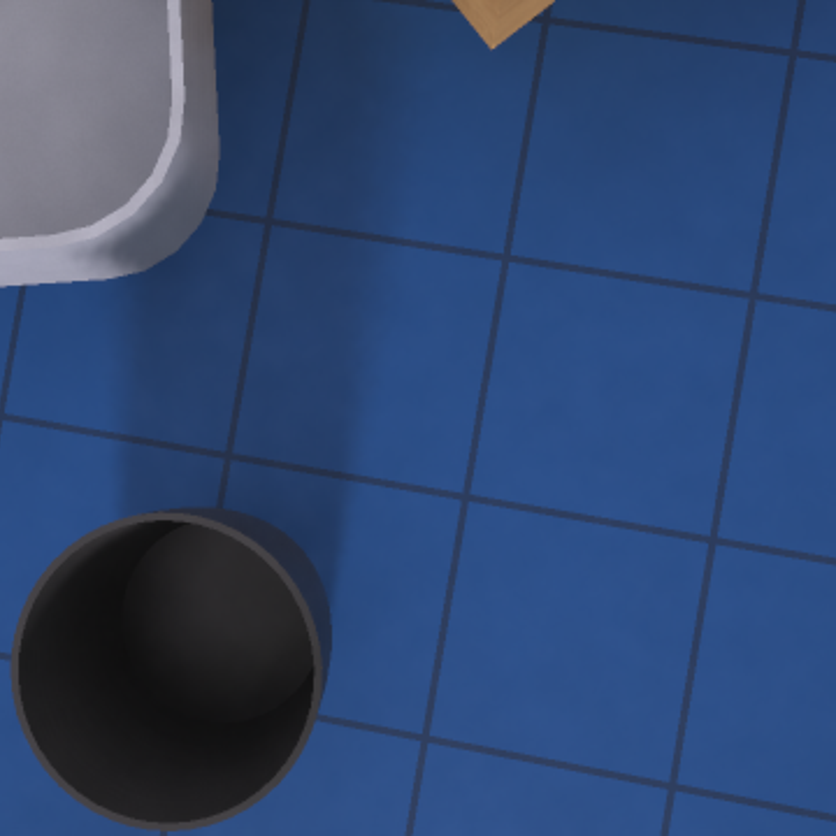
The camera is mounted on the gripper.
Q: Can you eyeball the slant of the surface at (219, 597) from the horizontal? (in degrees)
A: 0 deg
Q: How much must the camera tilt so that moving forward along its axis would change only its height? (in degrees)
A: 2 deg
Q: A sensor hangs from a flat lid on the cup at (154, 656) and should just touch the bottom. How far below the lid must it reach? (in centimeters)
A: 6.1 cm
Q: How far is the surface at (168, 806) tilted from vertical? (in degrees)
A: 0 deg
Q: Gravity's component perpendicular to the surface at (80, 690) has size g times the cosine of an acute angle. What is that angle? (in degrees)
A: 87 deg
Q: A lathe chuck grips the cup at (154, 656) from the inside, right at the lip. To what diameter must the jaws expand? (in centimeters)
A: 5.5 cm
